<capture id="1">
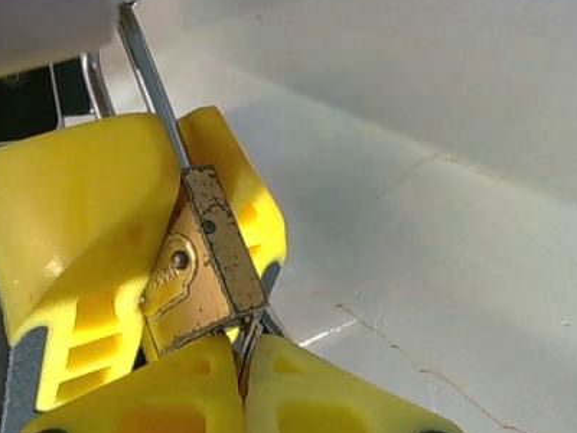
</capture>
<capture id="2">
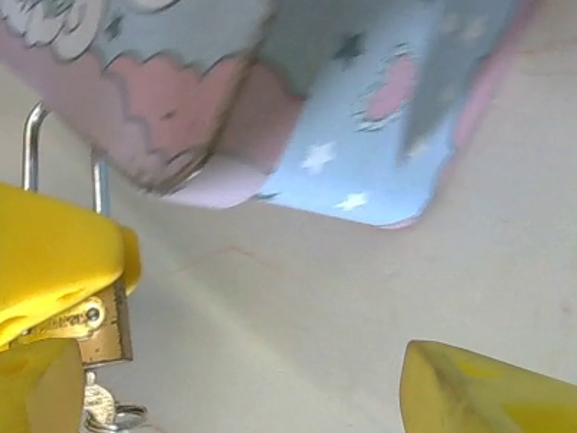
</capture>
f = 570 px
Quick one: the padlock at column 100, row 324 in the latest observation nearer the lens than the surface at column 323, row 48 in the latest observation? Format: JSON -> {"estimate": false}
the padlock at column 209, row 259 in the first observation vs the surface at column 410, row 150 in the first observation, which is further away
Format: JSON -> {"estimate": "surface at column 410, row 150 in the first observation"}
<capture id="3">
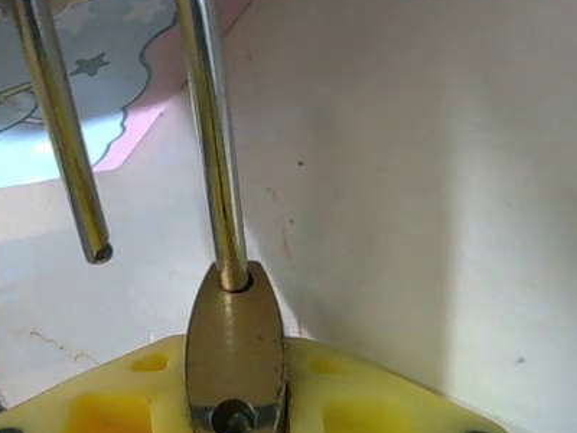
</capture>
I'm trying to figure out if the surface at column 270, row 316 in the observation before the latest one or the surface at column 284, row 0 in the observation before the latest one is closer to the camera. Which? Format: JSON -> {"estimate": "surface at column 284, row 0 in the observation before the latest one"}
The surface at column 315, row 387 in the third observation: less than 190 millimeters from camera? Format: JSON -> {"estimate": true}
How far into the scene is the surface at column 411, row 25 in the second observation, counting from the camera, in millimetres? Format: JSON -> {"estimate_mm": 97}
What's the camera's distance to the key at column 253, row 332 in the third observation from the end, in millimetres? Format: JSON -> {"estimate_mm": 90}
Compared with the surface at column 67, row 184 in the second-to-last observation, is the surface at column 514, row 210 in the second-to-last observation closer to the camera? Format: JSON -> {"estimate": true}
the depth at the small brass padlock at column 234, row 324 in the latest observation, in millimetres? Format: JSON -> {"estimate_mm": 78}
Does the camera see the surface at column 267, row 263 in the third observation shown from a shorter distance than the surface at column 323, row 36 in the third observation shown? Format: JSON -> {"estimate": false}
